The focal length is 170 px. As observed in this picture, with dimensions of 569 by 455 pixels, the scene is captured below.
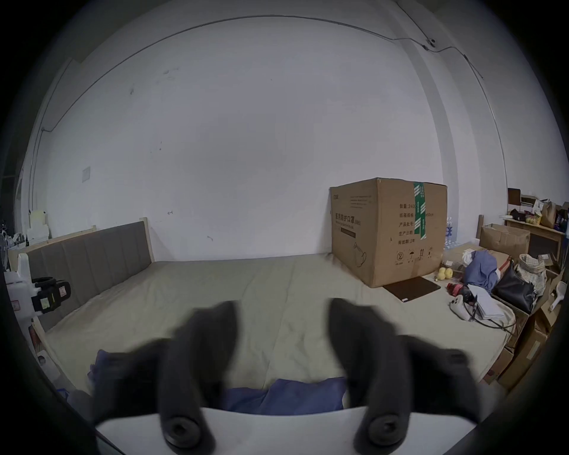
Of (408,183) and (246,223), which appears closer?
(408,183)

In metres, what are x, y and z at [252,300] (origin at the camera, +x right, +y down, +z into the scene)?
(-0.134, 0.304, 0.654)

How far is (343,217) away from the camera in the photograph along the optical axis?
39.57 inches

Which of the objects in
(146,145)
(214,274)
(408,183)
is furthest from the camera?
(146,145)

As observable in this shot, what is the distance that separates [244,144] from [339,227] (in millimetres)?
888

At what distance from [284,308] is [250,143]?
1.078m

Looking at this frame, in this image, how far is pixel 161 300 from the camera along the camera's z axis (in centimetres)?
60.1

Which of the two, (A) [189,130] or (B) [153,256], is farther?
(B) [153,256]

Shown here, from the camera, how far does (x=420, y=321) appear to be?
39.5 cm

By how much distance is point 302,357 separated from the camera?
362 mm

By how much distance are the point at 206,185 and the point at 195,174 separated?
135 millimetres

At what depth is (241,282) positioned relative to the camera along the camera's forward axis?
0.831m

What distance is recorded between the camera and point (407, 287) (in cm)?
62.0

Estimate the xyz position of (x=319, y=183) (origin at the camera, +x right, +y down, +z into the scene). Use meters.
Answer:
(0.254, -0.326, 1.190)

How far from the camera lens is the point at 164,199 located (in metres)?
1.111

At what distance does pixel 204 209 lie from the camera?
45.41 inches

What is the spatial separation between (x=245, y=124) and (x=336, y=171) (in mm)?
770

